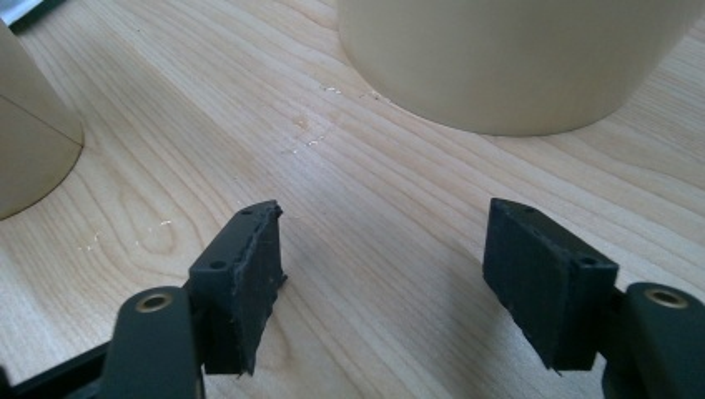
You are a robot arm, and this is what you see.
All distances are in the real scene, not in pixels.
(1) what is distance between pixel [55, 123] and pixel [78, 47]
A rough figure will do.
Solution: Roughly 7 centimetres.
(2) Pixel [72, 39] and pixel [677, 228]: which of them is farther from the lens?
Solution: Pixel [72, 39].
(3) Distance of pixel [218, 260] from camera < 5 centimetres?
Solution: No.
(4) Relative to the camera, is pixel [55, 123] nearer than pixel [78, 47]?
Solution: Yes.
